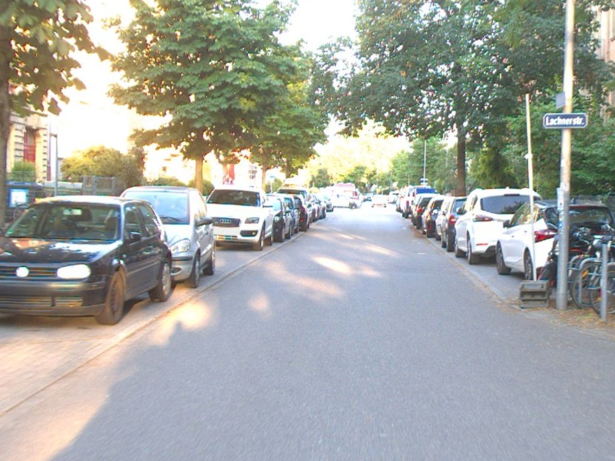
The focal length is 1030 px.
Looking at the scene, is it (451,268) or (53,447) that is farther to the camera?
(451,268)

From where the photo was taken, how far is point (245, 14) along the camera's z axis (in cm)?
3267

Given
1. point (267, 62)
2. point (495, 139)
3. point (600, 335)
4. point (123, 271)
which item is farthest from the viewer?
point (495, 139)

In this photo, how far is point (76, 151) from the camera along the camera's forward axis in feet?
164

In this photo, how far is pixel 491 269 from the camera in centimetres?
2138

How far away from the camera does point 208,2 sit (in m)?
31.6

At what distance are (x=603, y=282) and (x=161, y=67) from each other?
66.3 ft

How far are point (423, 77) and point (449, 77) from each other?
9.34 ft

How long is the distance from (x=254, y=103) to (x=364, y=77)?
9957mm

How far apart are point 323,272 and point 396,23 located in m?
22.1

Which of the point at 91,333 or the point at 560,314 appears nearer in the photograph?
the point at 91,333

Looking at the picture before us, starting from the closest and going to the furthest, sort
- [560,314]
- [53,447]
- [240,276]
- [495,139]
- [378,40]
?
1. [53,447]
2. [560,314]
3. [240,276]
4. [495,139]
5. [378,40]

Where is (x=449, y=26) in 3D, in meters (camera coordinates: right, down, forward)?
(5.27, -7.27, 37.90)

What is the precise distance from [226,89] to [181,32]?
2.11m

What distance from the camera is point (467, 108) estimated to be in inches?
1499

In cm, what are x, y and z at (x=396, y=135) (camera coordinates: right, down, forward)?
(395, -401, 4543)

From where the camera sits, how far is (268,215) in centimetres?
2922

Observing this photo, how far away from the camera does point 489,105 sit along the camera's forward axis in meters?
39.5

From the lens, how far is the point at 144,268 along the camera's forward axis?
1379 centimetres

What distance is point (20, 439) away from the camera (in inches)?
279

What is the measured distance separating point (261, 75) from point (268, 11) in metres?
2.36

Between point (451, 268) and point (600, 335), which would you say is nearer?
point (600, 335)

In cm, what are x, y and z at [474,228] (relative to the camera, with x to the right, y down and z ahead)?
(374, -4, 2286)
